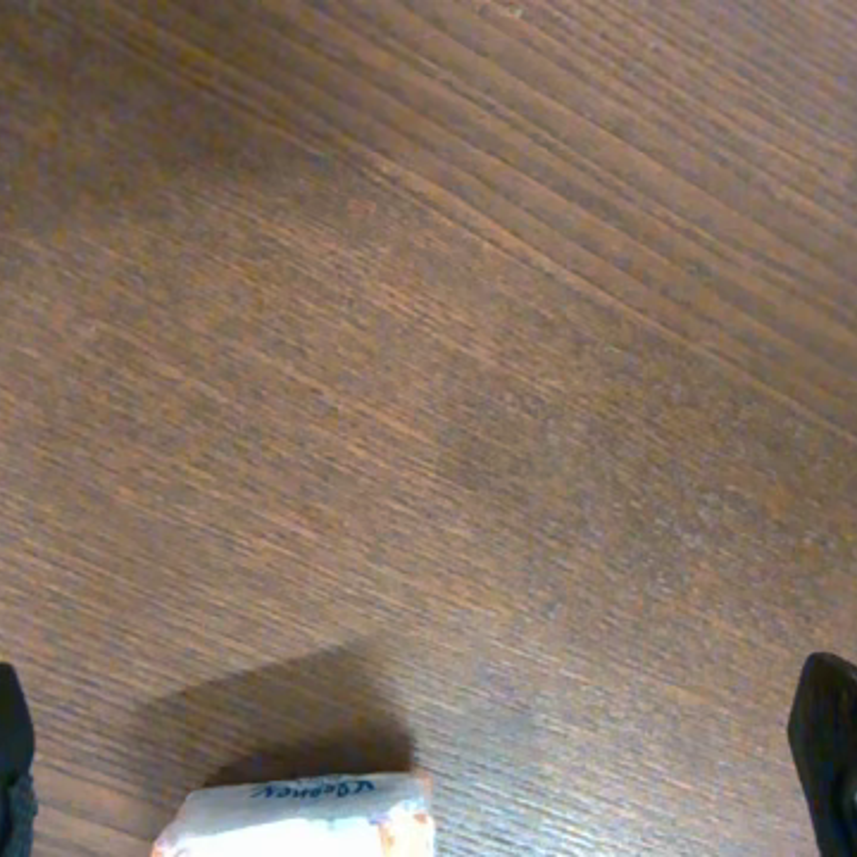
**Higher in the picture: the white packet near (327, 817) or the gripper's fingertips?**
The gripper's fingertips.

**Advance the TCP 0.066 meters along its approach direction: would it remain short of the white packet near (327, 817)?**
Nope.

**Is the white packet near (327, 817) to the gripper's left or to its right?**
left

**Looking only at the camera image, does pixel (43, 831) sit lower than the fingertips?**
Yep.

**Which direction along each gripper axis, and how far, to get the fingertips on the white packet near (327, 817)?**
Left 0.016 meters / down 0.060 meters / forward 0.030 meters.

